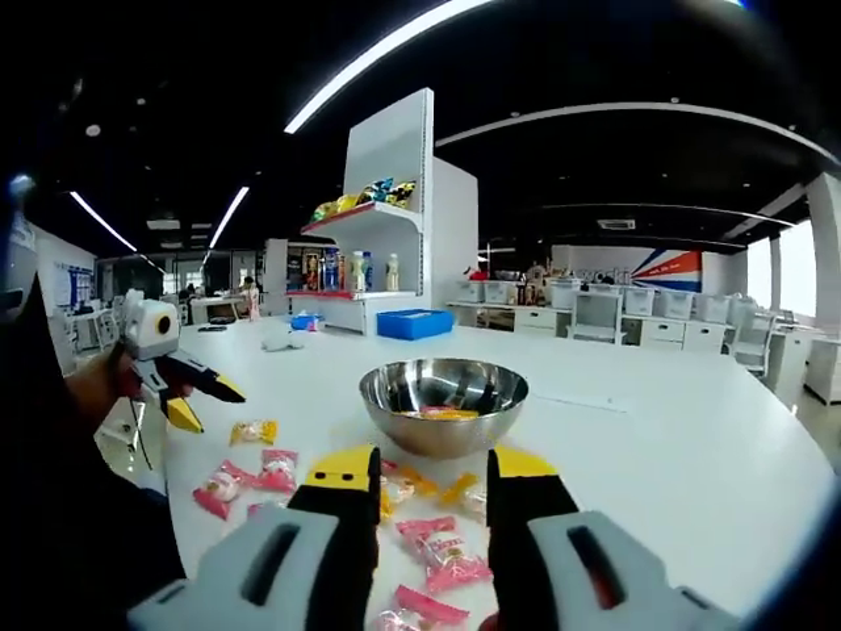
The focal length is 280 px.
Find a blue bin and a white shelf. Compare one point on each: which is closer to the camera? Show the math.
Blue bin: at (414, 324), depth ≈ 99.4 cm
White shelf: at (381, 250), depth ≈ 137.5 cm
Depths: 99.4 < 137.5
Closer to the camera: blue bin
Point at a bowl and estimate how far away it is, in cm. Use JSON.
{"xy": [444, 402], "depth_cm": 38.0}
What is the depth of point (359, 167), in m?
1.54
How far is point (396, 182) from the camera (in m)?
1.34
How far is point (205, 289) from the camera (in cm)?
497.5
